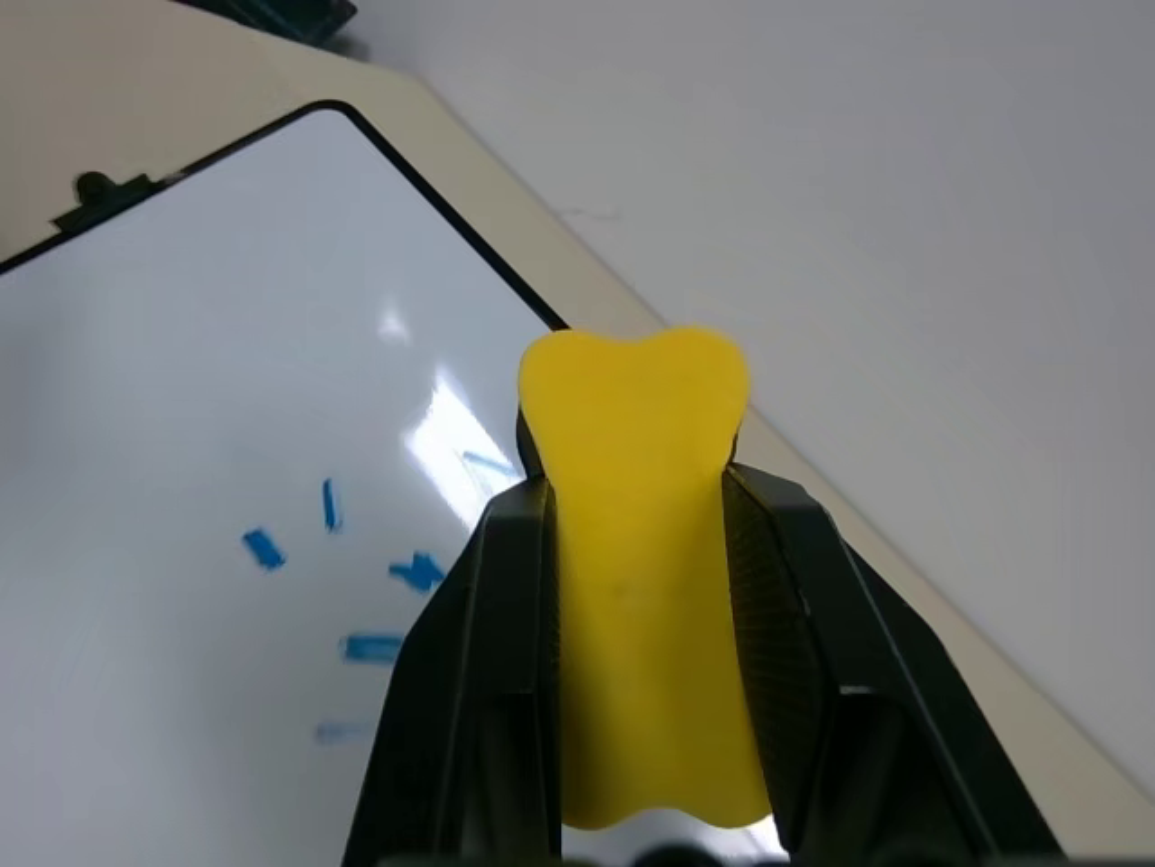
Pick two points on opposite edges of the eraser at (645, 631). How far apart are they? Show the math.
True size ≈ 6.2 cm
Edges: (632, 341), (654, 808)
Size in the image = √((654 - 632)² + (808 - 341)²) = 468 px
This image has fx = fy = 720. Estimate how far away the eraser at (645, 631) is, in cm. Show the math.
Distance from the camera = focal length × true size / size in the image = 720 × 6.2 / 468 = 9.5 cm
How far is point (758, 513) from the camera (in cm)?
7.9
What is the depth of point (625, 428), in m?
0.10
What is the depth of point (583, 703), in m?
0.09
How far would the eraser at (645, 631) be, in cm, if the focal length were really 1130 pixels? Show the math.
Distance from the camera = focal length × true size / size in the image = 1130 × 6.2 / 468 = 15.0 cm
